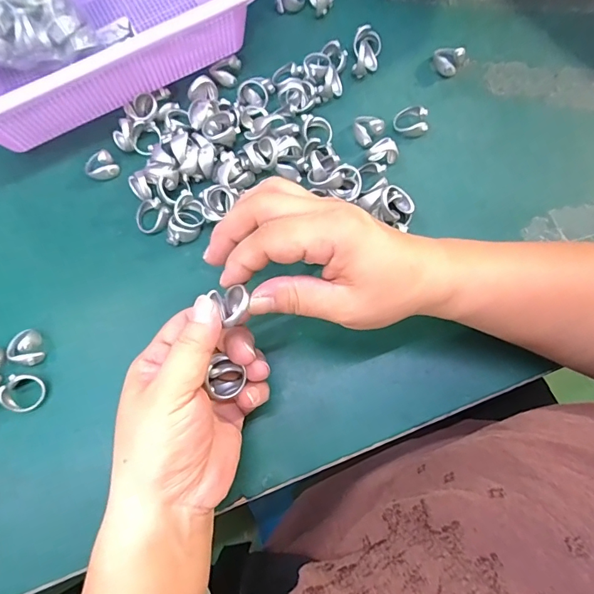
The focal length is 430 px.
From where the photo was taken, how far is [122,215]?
337mm

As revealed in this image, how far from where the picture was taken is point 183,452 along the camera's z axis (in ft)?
0.654

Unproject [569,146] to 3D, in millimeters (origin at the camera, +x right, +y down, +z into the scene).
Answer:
(216, -120, 338)

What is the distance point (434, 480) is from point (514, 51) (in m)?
0.360

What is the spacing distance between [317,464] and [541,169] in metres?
0.282

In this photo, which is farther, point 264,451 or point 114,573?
point 264,451

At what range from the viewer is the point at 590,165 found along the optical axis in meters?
0.334

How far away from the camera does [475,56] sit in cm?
36.8

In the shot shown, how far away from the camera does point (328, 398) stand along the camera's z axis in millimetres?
295

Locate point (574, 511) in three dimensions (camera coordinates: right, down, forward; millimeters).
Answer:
(104, 80, 159)

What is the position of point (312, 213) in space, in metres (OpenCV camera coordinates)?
(0.008, -0.042, 0.217)

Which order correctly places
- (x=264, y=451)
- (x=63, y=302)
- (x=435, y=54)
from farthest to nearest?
(x=435, y=54), (x=63, y=302), (x=264, y=451)

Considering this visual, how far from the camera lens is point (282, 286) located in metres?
0.225

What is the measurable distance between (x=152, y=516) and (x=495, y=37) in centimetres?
44.6

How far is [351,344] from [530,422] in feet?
0.390

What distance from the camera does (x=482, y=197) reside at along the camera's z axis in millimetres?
333

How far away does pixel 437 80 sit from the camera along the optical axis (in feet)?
1.182

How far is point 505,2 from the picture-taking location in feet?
1.254

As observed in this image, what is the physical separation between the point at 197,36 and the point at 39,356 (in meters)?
0.270

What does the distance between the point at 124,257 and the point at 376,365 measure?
0.206 meters

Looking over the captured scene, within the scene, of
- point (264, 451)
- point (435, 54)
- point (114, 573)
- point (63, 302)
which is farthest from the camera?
point (435, 54)
